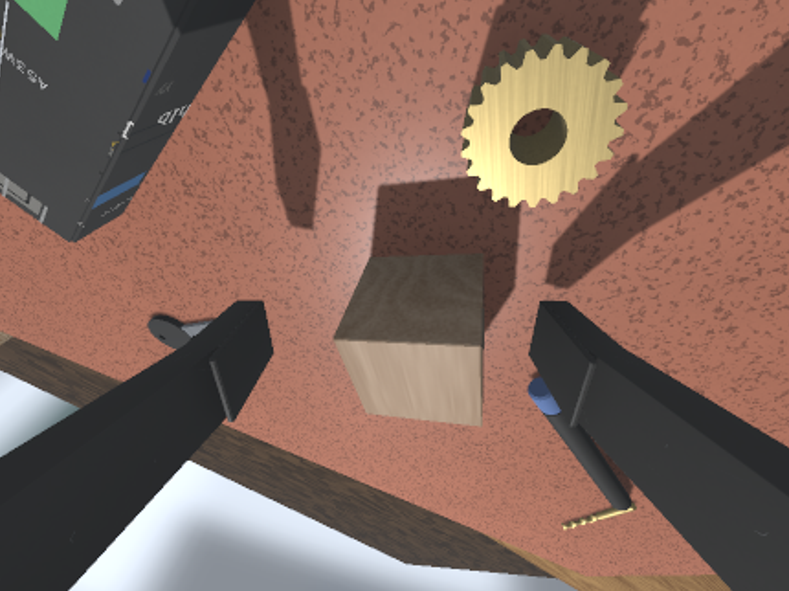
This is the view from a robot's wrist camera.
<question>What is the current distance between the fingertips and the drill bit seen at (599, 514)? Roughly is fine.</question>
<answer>22 centimeters</answer>
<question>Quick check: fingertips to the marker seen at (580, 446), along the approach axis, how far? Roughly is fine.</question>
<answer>2 centimeters</answer>
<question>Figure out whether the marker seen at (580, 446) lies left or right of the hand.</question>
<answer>Right</answer>
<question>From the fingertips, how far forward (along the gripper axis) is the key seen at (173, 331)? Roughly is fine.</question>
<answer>6 centimeters</answer>
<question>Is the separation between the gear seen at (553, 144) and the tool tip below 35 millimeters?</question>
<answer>No</answer>
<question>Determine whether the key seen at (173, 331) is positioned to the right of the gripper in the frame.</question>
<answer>No</answer>
